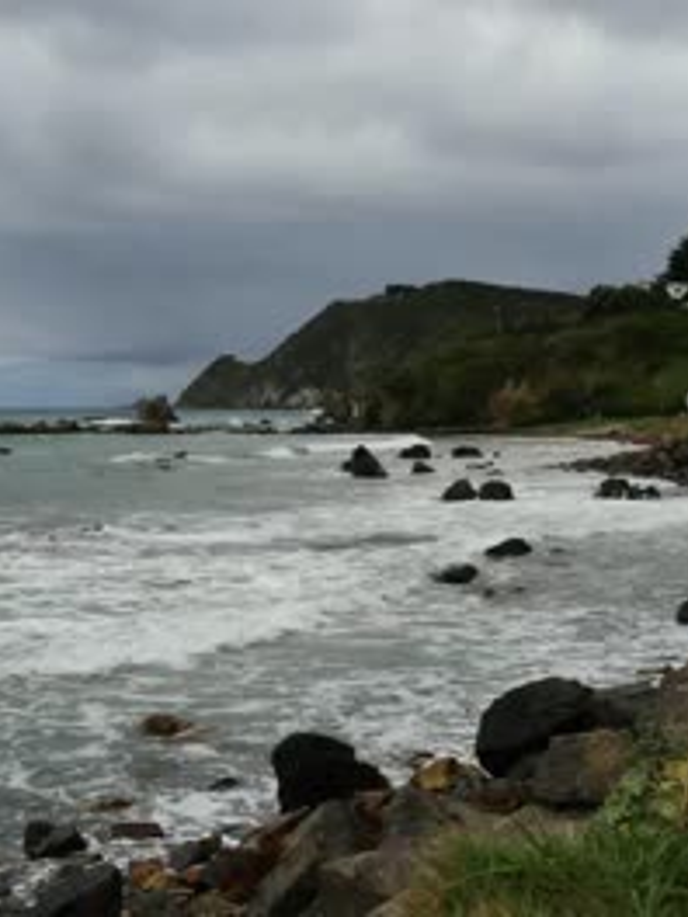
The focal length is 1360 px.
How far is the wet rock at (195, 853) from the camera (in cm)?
926.2
